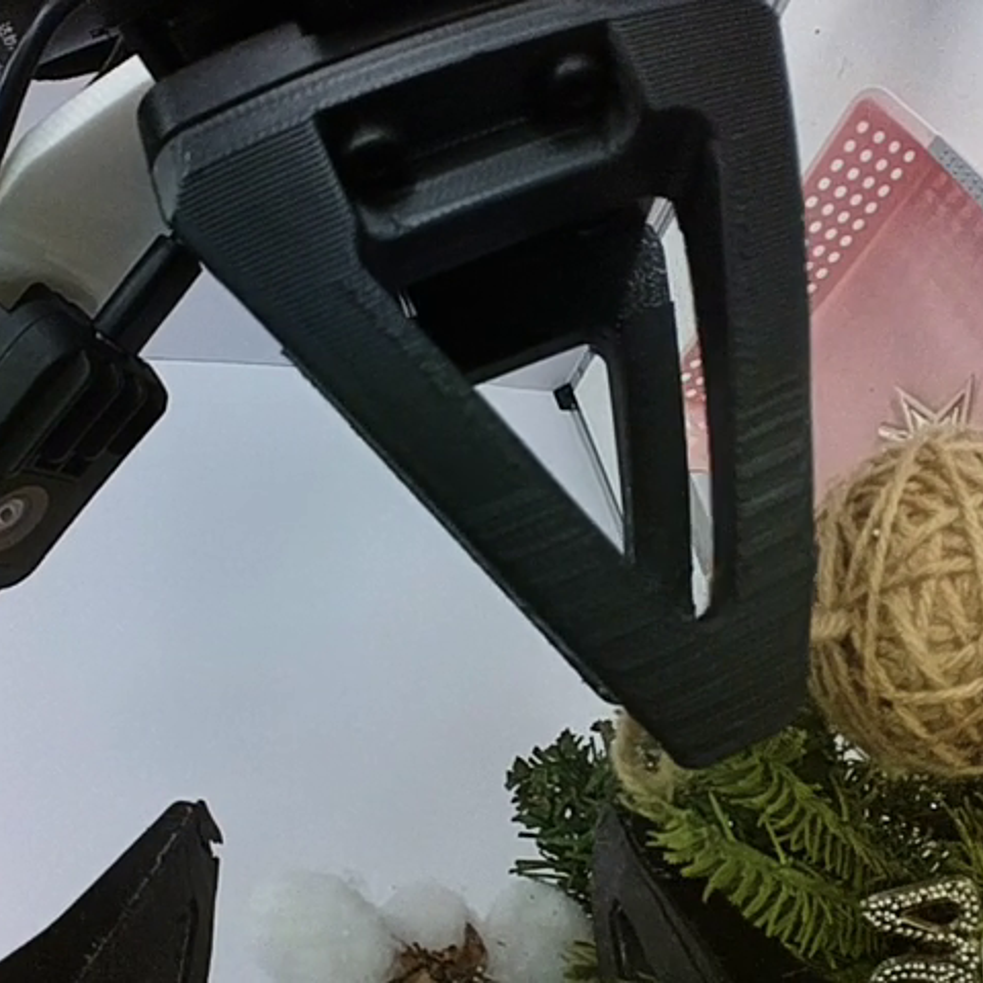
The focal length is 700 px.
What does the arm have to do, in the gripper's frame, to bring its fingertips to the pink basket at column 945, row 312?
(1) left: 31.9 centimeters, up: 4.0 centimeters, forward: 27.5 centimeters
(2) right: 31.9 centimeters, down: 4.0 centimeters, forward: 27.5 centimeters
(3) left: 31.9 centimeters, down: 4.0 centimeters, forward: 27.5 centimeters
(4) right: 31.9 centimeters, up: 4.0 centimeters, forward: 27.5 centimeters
(4)

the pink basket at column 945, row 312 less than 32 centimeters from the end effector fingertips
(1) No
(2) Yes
(1)

